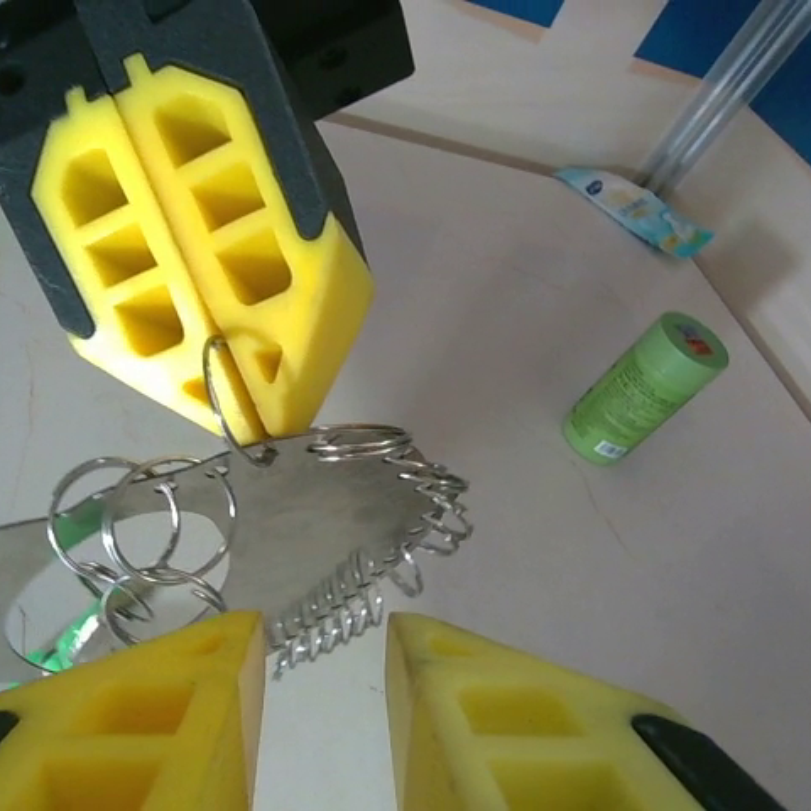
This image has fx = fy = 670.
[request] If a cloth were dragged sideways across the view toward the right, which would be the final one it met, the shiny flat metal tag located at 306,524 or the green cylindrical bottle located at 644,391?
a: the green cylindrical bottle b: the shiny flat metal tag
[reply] a
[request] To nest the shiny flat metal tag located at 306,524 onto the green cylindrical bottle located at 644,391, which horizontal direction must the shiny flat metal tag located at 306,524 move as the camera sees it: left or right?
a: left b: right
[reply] b
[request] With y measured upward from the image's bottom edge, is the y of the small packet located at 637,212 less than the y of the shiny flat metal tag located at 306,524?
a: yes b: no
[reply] b
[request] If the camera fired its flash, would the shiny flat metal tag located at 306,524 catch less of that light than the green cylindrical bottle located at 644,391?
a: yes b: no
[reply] b
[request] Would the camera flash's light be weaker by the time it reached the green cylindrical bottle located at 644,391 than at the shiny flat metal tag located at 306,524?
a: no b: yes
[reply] b
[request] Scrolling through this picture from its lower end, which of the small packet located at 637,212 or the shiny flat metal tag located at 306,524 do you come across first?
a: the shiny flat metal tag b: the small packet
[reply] a
